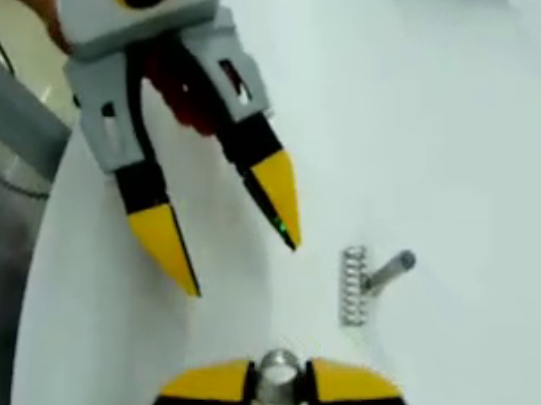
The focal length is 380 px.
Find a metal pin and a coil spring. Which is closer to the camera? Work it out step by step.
Metal pin: at (402, 264), depth ~ 18.7 cm
Coil spring: at (353, 260), depth ~ 24.1 cm
Compare the depths: 18.7 < 24.1
Closer: metal pin
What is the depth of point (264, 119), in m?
0.186
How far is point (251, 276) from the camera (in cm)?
23.5
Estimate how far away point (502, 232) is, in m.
0.270
